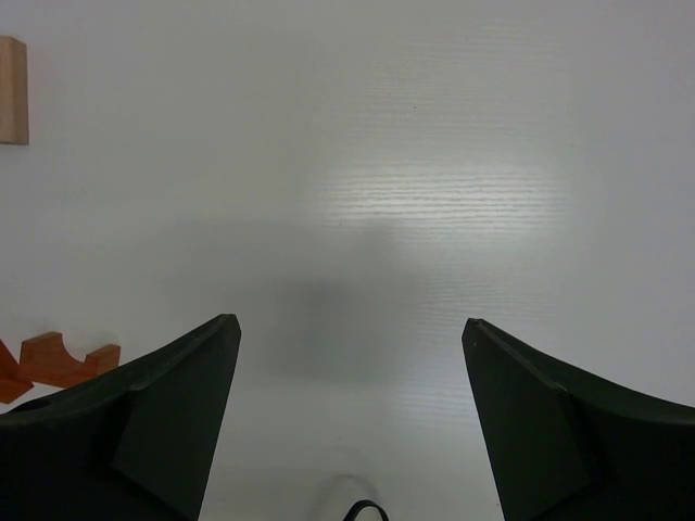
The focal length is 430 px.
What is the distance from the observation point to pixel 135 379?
0.290 feet

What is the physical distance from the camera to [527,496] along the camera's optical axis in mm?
94

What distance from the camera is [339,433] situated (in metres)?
0.337

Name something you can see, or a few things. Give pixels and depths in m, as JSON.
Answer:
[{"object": "orange arch", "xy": [65, 359], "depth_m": 0.330}]

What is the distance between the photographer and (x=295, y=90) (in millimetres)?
313

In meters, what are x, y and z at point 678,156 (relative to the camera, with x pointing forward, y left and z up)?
(0.305, -0.233, 0.079)

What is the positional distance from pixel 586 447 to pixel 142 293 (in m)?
0.334

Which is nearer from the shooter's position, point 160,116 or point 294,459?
point 160,116

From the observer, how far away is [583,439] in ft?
0.234

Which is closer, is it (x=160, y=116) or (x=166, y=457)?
(x=166, y=457)

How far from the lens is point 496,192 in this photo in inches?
12.34

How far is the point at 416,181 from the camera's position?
1.035 feet

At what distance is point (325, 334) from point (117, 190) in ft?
0.639

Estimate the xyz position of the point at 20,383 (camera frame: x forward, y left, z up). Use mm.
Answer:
(339, 269, -95)

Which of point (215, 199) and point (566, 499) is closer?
point (566, 499)

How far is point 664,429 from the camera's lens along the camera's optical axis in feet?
0.173

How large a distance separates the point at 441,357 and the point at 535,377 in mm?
244

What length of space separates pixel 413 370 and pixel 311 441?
10.0 centimetres
